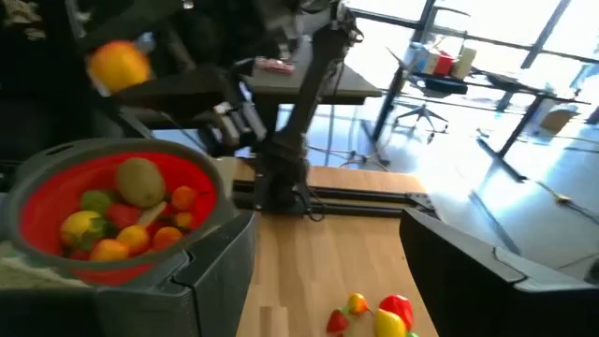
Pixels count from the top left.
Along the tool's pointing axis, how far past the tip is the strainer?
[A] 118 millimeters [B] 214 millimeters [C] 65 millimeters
B

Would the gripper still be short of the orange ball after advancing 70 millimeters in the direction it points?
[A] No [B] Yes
B

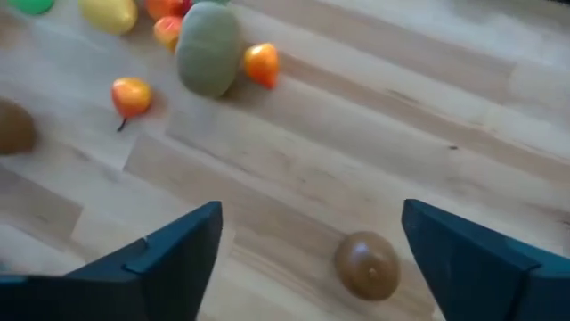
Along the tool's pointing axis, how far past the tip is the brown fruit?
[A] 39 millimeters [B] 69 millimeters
B

